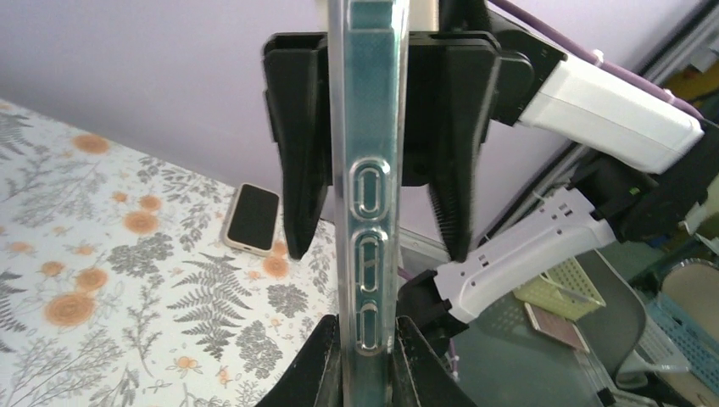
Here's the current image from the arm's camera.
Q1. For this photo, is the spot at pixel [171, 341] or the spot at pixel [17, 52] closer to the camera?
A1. spot at pixel [171, 341]

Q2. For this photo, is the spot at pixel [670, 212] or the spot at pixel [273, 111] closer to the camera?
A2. spot at pixel [273, 111]

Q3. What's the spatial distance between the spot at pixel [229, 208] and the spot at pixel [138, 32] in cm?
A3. 29.8

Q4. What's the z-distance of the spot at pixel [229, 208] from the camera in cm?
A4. 60.5

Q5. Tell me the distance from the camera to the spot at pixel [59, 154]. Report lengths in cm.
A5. 51.9

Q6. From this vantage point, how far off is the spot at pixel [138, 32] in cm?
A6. 55.2

